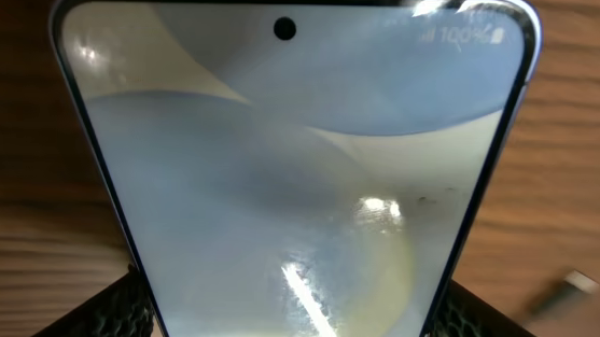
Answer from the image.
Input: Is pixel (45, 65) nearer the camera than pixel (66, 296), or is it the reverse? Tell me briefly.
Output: Pretty sure it's pixel (45, 65).
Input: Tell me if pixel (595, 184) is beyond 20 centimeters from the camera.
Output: No
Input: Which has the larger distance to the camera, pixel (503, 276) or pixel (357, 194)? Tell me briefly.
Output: Pixel (503, 276) is the farther one.
